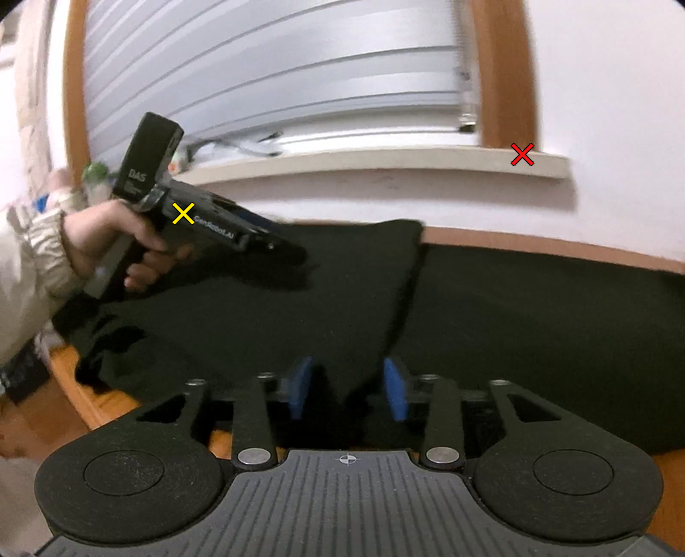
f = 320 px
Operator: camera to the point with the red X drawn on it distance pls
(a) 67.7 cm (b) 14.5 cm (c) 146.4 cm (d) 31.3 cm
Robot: d
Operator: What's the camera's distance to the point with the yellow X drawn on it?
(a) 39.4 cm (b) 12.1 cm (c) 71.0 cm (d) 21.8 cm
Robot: d
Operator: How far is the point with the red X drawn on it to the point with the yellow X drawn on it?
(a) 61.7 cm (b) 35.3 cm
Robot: b
